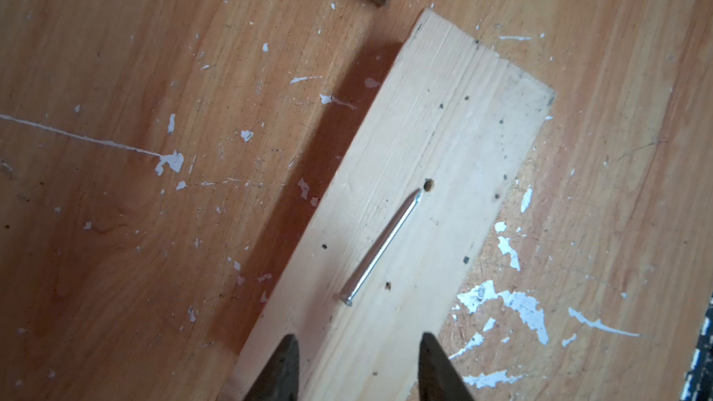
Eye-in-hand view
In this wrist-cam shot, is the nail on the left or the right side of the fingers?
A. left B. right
B
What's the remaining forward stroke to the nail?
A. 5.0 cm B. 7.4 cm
A
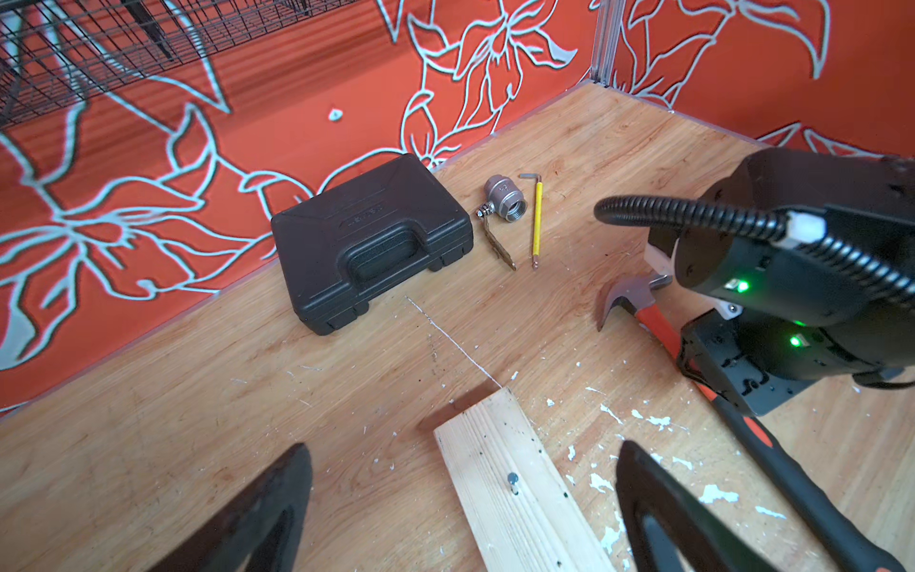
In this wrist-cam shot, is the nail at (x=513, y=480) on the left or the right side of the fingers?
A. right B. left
A
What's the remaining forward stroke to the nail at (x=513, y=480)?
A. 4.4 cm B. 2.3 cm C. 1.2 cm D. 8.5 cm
D
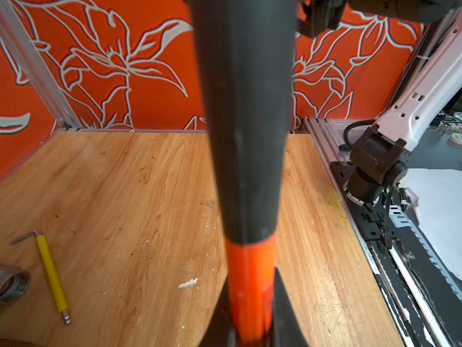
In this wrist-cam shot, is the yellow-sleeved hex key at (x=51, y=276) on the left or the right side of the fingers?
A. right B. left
B
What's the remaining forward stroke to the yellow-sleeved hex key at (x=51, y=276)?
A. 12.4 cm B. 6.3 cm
A
